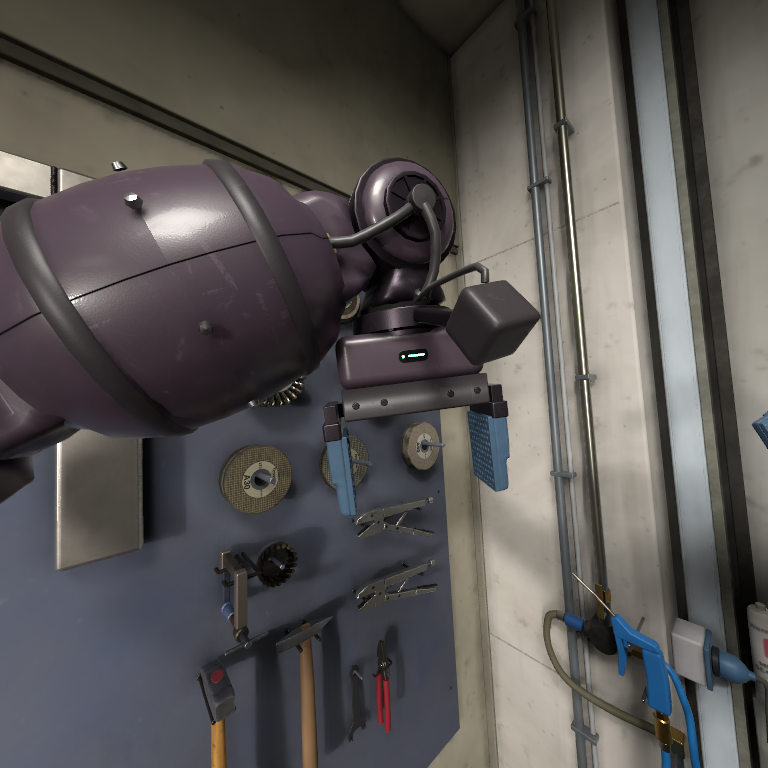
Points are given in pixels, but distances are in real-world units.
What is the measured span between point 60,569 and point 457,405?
534 millimetres

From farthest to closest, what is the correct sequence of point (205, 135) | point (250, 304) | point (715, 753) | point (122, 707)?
point (715, 753) > point (205, 135) > point (122, 707) > point (250, 304)

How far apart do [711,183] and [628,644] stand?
41.57 inches

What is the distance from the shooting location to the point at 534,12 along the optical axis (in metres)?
0.876

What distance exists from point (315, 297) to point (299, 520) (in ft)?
1.947

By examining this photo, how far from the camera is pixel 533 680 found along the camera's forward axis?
2.958 ft

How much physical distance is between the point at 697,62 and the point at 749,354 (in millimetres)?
727

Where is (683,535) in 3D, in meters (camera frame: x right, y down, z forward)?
(0.715, 0.361, 0.738)

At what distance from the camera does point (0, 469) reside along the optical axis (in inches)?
5.40

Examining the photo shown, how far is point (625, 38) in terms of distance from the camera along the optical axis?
0.866 meters

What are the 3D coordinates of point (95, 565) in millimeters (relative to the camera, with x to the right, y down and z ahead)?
(-405, 255, 434)

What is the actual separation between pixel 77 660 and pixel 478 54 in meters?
1.747

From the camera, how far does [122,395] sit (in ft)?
0.397

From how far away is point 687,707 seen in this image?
24.38 inches

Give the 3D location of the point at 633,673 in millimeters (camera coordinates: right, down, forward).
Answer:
(585, 679, 726)

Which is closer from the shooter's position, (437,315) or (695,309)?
(437,315)

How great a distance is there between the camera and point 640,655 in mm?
672

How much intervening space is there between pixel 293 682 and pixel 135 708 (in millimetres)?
261

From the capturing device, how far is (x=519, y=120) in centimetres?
92.4

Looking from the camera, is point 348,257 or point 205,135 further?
point 205,135

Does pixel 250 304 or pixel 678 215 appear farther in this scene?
pixel 678 215

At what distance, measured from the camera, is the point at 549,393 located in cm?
83.8

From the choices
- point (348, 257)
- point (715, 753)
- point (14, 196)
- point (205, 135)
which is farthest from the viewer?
point (715, 753)
